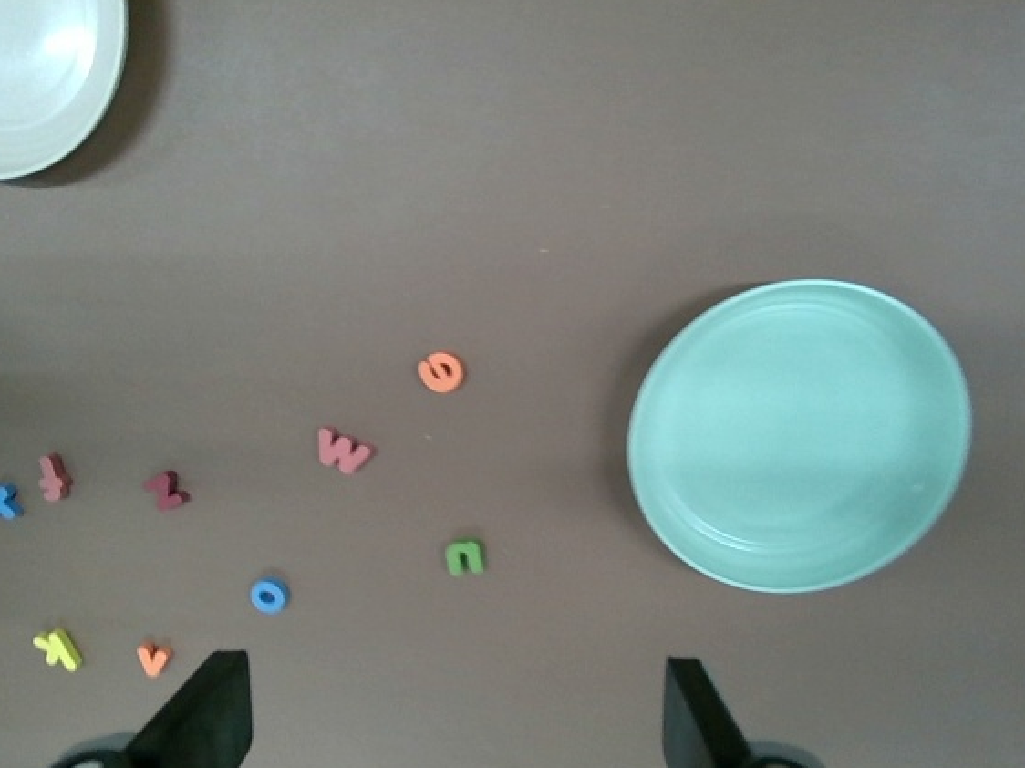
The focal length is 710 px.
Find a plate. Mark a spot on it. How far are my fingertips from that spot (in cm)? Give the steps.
Where the fingertips would meet: at (463, 672), depth ≈ 16.4 cm
Plate: at (799, 440), depth ≈ 43.9 cm
Ahead = object depth - fingertip depth = 43.9 - 16.4 = 27.5 cm
Right of the fingertips ≈ 19.2 cm
Down from the fingertips ≈ -4.4 cm
Distance = sqrt(ahead^2 + right^2 + down^2) = sqrt(27.5^2 + 19.2^2 + (-4.4)^2) = 33.8 cm
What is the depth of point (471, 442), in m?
0.465
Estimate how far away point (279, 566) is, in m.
0.505
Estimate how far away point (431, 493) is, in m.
0.478
